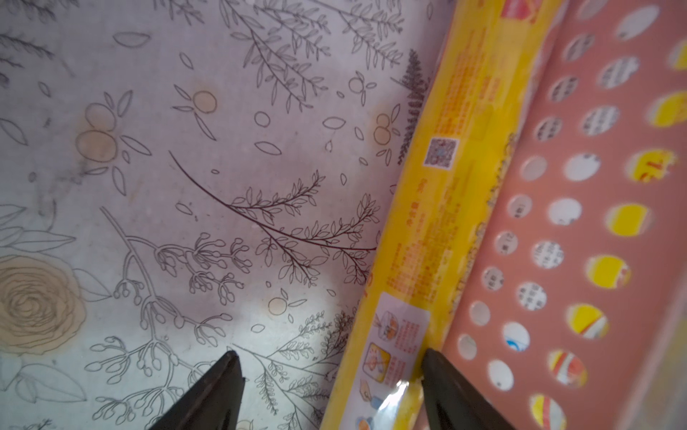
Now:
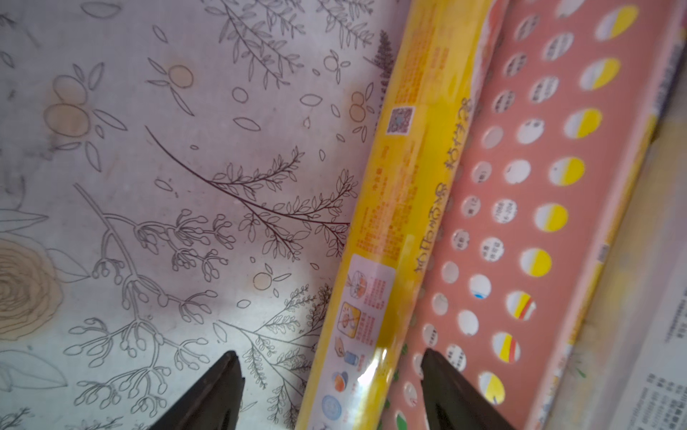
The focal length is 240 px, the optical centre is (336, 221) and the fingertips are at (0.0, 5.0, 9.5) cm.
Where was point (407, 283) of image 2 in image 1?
[440, 327]
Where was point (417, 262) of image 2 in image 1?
[452, 305]
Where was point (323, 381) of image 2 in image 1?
[346, 424]
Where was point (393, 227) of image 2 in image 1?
[429, 268]
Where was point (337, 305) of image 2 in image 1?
[363, 344]
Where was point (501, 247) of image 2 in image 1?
[541, 294]
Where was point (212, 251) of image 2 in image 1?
[228, 274]
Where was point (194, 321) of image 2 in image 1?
[208, 344]
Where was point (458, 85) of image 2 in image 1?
[506, 117]
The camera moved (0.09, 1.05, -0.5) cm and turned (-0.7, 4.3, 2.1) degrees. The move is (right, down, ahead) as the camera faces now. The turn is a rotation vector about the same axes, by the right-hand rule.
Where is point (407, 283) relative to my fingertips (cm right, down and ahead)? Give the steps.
Same point in image 1: (440, 327)
Lens distortion: small, but non-square pixels can throw off triangulation
Estimated depth ≈ 10.1 cm
Right of the camera = (x - centre x) * depth / focal length = (407 - 336) * 10.1 / 240 = 3.0 cm
Down from the camera = (y - centre y) * depth / focal length = (283 - 221) * 10.1 / 240 = 2.6 cm
Offset = (right, down, depth) - fingertips = (3.0, 2.6, 10.1) - (0.0, 5.0, 9.5) = (3.0, -2.4, 0.6) cm
If I closed now, would that point be between the fingertips? no
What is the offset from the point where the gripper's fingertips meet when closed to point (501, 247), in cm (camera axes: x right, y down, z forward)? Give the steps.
Same point in image 1: (541, 294)
Lens distortion: small
Without the rotation = (541, 294) rotated by (0.7, -4.3, -2.1) degrees = (513, 280)
Parallax in y = 280 - 247 = 33 px
Pixels from centre = 280 - 221 = 59 px
Depth = (focal length * move down - pixels from centre * move ahead) / parallax = (240 * 1.05 - 59 * (-0.5)) / 33 = (252 - (-29.5)) / 33 = 281.5 / 33 = 8.5 cm
Right of the camera = (x - centre x) * depth / focal length = (501 - 336) * 8.5 / 240 = 5.8 cm
Down from the camera = (y - centre y) * depth / focal length = (247 - 221) * 8.5 / 240 = 0.9 cm
Offset = (right, down, depth) - fingertips = (5.8, 0.9, 8.5) - (0.0, 5.0, 9.5) = (5.8, -4.1, -1.0) cm
If I closed now, would that point be between the fingertips? no
